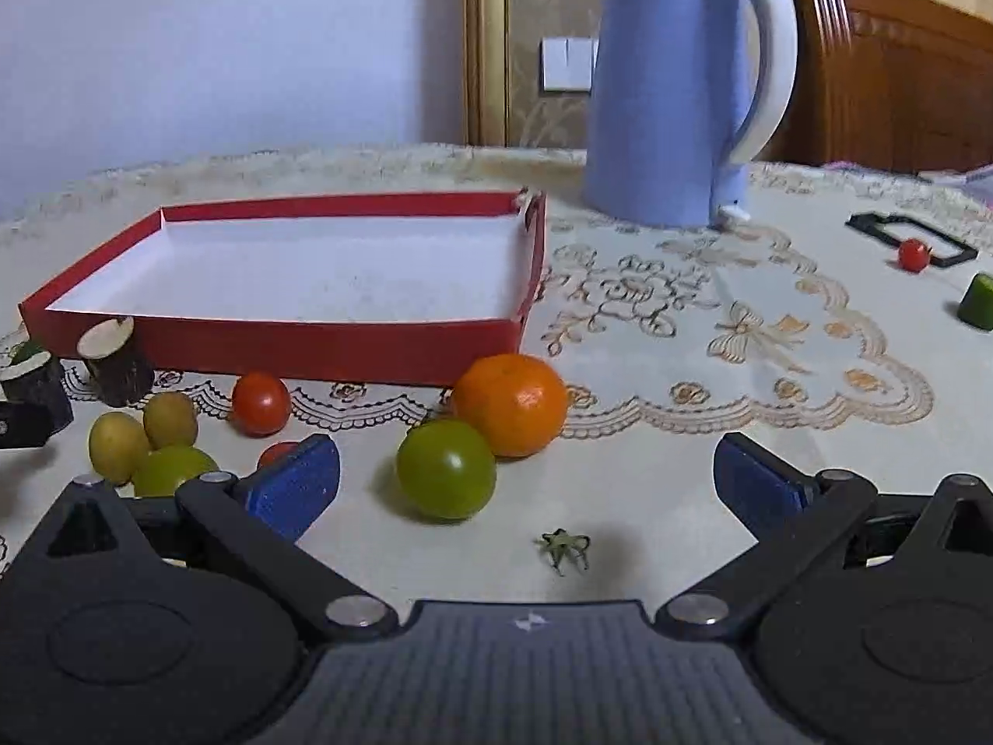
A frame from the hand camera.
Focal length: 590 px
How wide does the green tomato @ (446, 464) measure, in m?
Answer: 0.033 metres
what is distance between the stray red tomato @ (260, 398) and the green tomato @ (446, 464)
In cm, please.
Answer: 9.4 centimetres
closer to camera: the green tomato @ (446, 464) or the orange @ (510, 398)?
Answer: the green tomato
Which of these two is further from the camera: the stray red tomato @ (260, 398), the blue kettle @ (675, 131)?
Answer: the blue kettle
